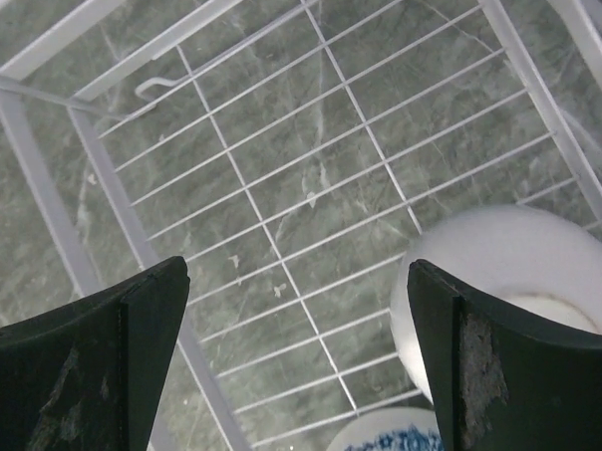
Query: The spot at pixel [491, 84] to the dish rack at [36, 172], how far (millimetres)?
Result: Roughly 277 millimetres.
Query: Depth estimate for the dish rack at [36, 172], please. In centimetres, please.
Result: 21.8 centimetres from the camera.
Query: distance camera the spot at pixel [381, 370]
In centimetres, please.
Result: 28.2 centimetres or so.
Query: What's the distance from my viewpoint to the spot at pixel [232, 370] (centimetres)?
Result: I'd say 30.9 centimetres.
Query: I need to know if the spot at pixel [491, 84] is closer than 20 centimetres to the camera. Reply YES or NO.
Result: NO
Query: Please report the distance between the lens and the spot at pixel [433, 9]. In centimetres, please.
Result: Roughly 25.1 centimetres from the viewpoint.
